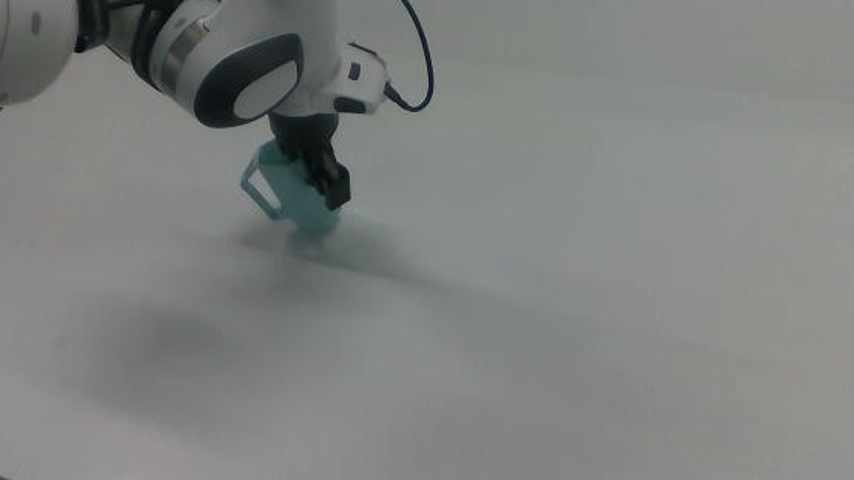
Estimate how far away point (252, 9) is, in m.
0.781
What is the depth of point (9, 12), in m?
0.567
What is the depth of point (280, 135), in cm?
95.3
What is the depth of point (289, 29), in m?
0.807
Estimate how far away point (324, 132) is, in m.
0.952
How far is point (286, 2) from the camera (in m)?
0.789
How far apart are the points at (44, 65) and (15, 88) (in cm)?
2.3
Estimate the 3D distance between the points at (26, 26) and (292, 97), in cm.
33.5
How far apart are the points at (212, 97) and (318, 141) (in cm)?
20.0
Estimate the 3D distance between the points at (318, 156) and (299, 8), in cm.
22.0
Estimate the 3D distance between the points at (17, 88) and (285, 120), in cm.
35.5
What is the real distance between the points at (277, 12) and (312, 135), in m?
0.190
